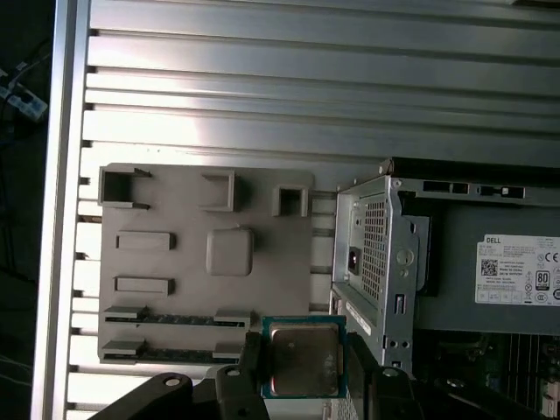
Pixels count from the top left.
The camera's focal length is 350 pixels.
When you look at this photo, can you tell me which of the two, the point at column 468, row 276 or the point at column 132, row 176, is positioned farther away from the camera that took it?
the point at column 132, row 176
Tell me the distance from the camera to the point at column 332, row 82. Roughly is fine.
0.37 metres
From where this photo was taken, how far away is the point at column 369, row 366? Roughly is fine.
0.12 metres
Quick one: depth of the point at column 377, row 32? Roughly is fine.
0.37 metres
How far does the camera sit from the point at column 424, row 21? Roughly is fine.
0.37 metres
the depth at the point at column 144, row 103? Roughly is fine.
0.37 metres
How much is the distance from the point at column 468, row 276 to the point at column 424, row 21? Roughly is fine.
0.30 metres
